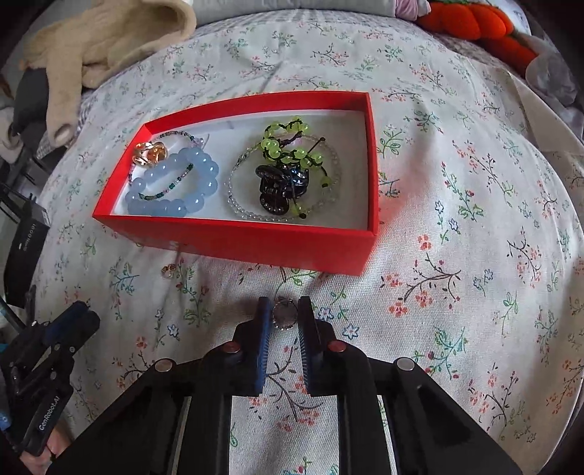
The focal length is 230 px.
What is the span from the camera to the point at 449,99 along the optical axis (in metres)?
0.197

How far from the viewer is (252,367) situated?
0.068 m

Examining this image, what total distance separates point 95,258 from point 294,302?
7.94 inches

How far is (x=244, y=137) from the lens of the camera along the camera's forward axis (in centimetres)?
13.3

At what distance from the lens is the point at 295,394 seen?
105 mm

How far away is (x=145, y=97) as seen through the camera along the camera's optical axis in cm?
30.1

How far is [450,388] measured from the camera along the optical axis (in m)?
0.091

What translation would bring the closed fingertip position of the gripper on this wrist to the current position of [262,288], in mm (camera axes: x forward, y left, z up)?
(1, 15, 13)

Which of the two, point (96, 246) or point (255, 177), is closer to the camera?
point (255, 177)

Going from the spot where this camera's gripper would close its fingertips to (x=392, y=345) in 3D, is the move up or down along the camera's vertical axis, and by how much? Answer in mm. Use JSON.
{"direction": "down", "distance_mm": 19}

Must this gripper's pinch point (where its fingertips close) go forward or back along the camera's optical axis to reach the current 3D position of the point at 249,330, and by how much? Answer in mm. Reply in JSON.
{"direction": "back", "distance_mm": 43}

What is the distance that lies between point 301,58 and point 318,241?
1.099ft

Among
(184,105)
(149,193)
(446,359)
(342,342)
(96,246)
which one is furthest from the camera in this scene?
(184,105)

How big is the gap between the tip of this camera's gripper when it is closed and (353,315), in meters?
0.039

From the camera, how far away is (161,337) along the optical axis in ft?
0.439

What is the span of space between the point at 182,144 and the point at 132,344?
0.162 m

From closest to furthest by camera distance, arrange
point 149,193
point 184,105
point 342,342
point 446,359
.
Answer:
point 342,342
point 446,359
point 149,193
point 184,105

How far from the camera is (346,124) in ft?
0.368

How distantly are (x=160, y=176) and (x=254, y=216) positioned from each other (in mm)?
92

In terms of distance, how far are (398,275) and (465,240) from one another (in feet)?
0.214

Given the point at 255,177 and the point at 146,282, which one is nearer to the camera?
the point at 255,177

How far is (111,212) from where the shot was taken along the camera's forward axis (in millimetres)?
129

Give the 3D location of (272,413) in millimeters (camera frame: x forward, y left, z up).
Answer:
(101, 7, -93)

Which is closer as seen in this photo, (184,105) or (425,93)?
(425,93)

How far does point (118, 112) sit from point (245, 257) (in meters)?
0.459

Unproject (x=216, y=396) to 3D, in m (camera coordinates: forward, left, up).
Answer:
(0.052, 0.020, -0.042)

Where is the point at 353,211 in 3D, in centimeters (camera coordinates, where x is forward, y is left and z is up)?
(9.3, -2.9, 1.6)
